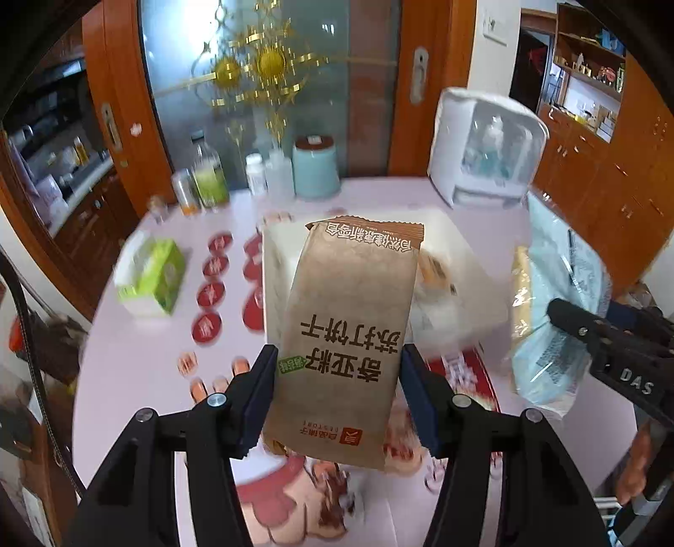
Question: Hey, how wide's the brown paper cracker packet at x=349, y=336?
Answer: 53 millimetres

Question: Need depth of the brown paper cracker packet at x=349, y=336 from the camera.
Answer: 110 millimetres

